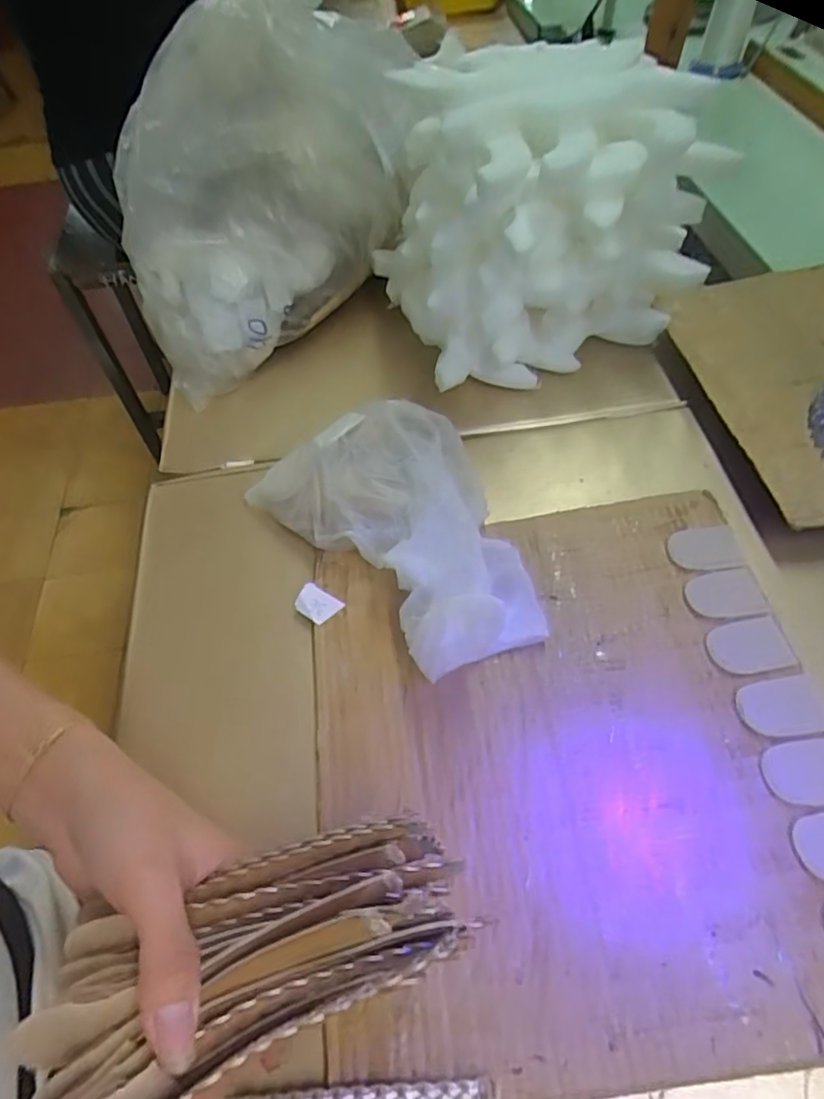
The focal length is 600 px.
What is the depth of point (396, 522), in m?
0.37
